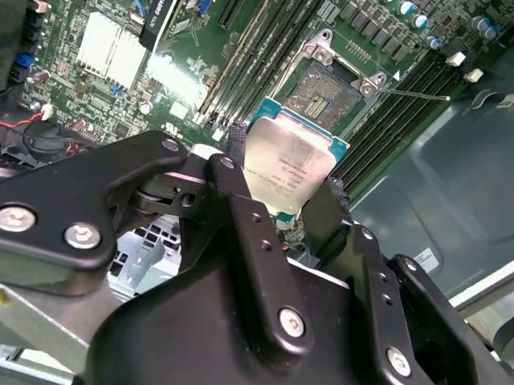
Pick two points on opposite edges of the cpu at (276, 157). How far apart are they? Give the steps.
True size ≈ 4.1 cm
Edge pixels: (246, 138), (319, 184)
Apparent size = √((319 − 246)² + (184 − 138)²) = 86 px
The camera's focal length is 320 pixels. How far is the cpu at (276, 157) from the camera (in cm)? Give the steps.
Distance = focal length × true size / apparent size = 320 × 4.1 / 86 = 15.3 cm
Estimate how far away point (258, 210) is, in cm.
9.0
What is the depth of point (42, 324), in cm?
5.7
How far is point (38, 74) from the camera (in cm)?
25.7
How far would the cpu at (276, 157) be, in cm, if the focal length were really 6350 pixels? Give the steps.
Distance = focal length × true size / apparent size = 6350 × 4.1 / 86 = 302.7 cm
